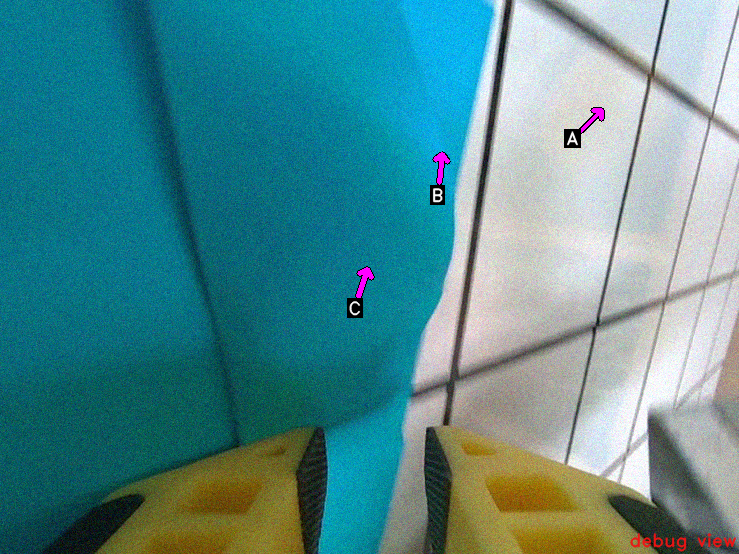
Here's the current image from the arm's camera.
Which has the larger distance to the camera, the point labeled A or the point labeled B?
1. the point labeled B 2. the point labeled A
2.
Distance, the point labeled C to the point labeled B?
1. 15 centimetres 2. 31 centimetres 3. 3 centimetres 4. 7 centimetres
3.
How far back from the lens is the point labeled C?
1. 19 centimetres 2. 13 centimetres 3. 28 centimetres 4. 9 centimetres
4.
